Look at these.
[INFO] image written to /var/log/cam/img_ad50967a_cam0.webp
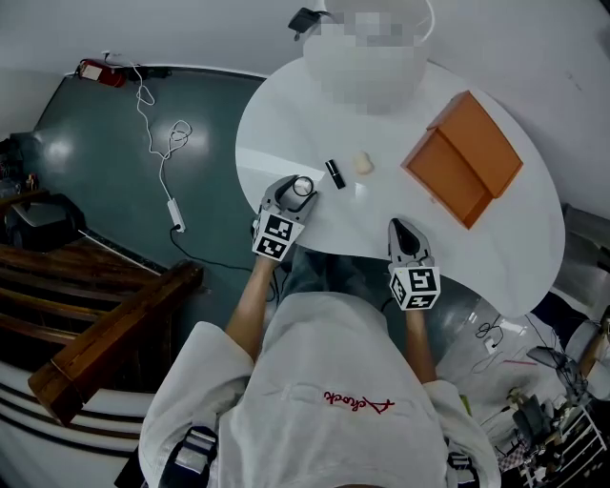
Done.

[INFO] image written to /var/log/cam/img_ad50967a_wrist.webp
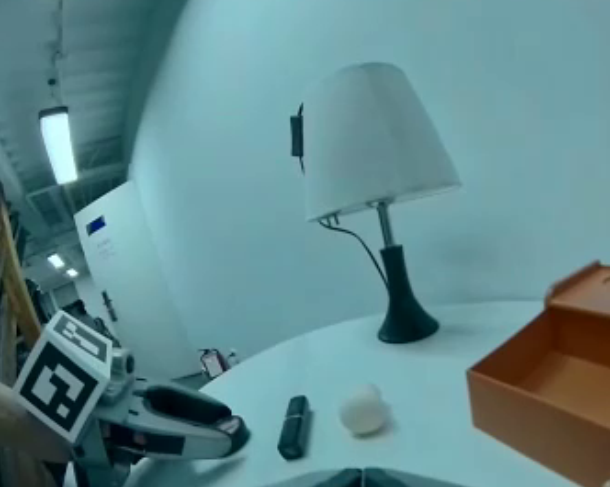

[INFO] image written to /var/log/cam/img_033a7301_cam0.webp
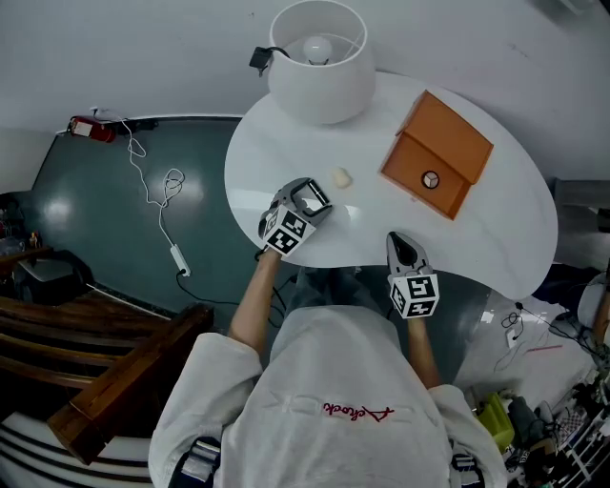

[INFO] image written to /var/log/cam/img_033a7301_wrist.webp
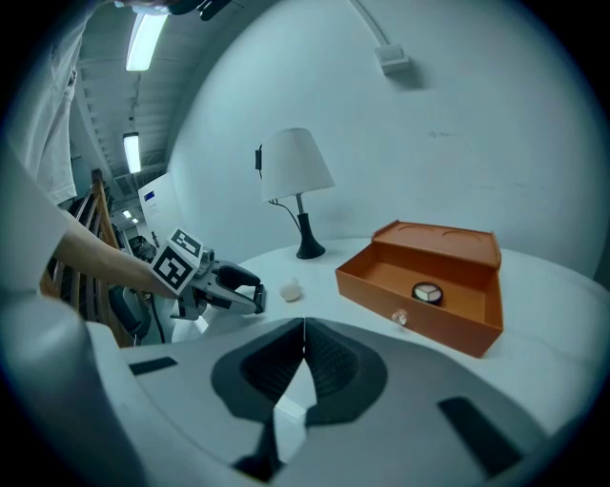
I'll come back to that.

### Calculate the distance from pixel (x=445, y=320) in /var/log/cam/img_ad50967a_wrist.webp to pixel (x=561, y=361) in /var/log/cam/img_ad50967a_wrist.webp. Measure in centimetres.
about 21.3 centimetres

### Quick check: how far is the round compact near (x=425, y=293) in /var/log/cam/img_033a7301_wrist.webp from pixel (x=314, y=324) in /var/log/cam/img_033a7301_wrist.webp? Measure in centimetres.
about 19.7 centimetres

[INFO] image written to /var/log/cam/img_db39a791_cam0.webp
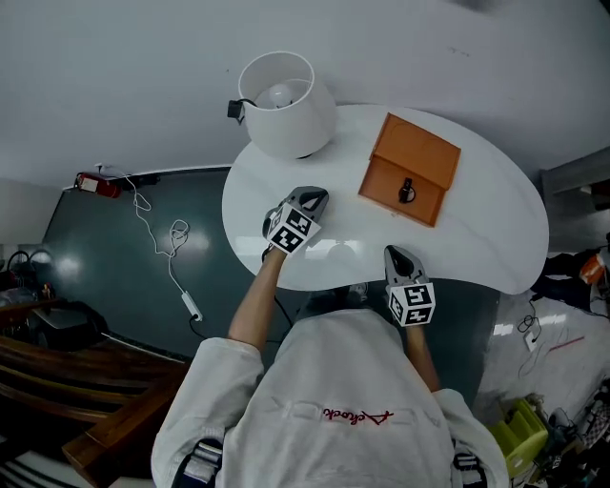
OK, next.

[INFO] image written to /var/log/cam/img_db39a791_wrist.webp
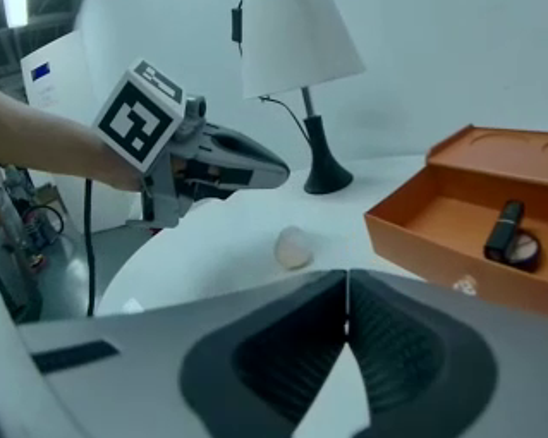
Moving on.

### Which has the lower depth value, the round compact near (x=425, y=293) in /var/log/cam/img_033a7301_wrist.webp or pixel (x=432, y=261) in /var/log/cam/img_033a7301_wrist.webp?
the round compact near (x=425, y=293) in /var/log/cam/img_033a7301_wrist.webp

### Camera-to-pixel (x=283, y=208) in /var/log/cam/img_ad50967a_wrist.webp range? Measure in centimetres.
about 85.2 centimetres

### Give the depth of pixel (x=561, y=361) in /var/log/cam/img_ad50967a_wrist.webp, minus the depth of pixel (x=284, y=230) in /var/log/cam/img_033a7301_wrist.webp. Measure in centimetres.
-54.5 centimetres

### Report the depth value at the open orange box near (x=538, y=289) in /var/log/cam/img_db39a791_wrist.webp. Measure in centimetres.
about 12.2 centimetres

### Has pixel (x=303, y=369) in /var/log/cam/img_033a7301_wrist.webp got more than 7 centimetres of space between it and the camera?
yep

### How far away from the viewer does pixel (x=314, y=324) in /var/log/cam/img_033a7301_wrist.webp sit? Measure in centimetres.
about 9.6 centimetres

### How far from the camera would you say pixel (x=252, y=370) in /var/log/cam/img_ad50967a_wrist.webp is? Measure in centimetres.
about 43.6 centimetres

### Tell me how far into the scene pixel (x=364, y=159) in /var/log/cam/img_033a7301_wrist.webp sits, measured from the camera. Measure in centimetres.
about 40.9 centimetres

